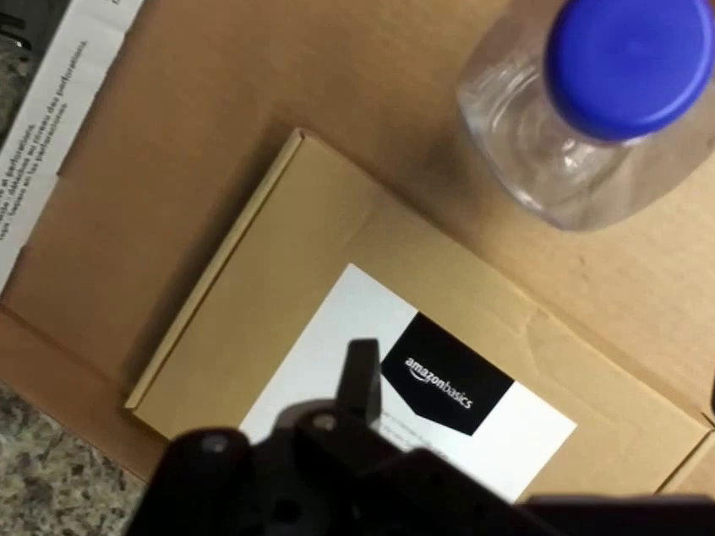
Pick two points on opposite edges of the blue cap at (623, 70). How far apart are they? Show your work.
Actual size: about 2.9 cm
Edge pixels: (545, 70), (712, 70)
Apparent size = 712 - 545 = 167 px
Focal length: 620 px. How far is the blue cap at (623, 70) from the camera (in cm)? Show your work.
Distance from the camera = focal length * actual size / apparent size = 620 * 2.9 / 167 = 10.8 cm
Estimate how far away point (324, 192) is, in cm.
27.6
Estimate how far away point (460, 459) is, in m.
0.29
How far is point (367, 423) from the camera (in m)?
0.12
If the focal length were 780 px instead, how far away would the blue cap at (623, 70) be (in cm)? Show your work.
Distance from the camera = focal length * actual size / apparent size = 780 * 2.9 / 167 = 13.5 cm
